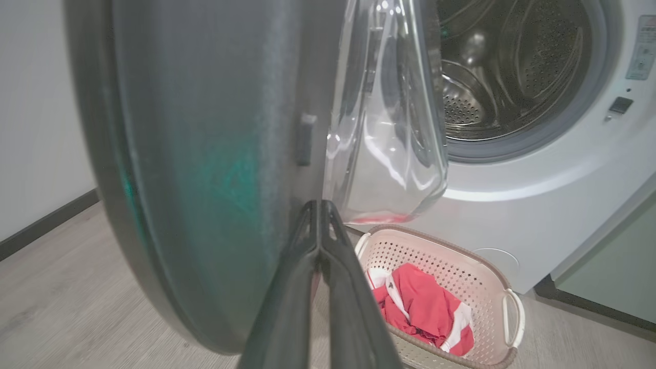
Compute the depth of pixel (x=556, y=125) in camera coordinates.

It's 0.405 m away.

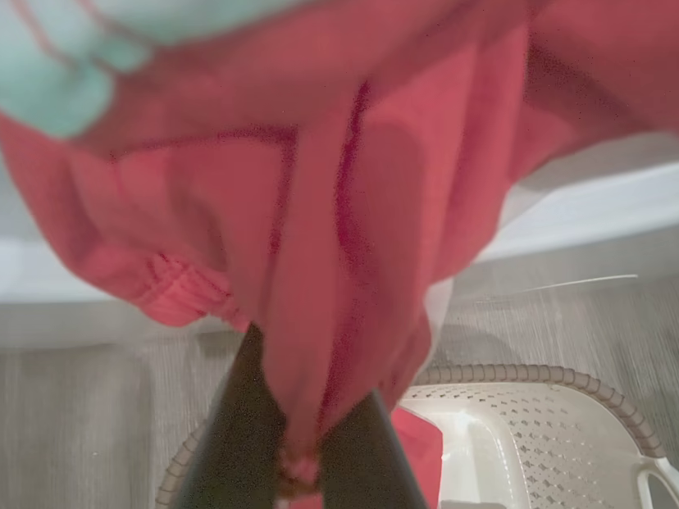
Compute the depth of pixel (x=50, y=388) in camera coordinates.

It's 0.390 m away.

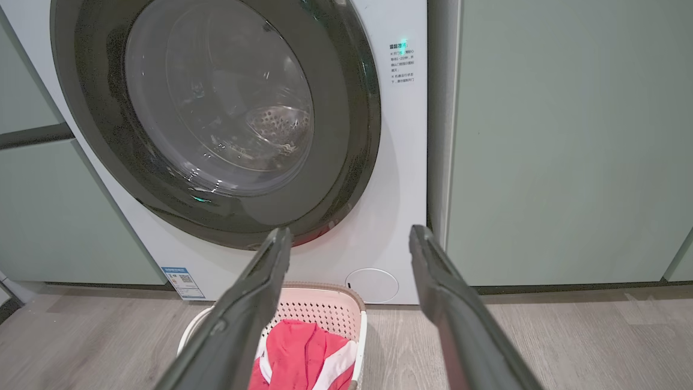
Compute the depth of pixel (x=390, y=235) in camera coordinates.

It's 0.540 m away.

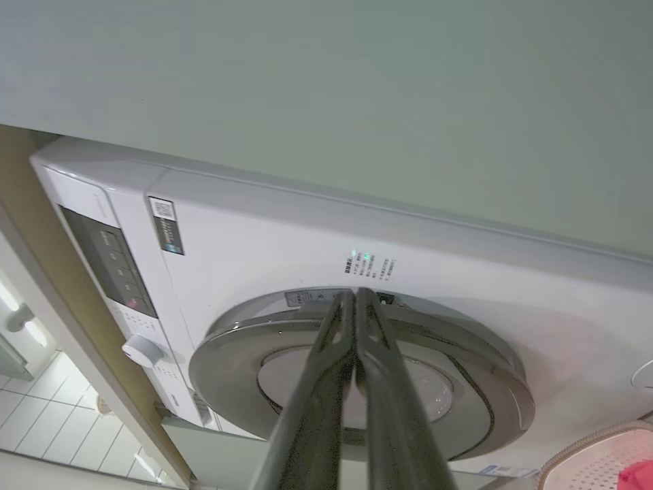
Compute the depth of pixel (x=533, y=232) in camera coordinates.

It's 0.292 m away.

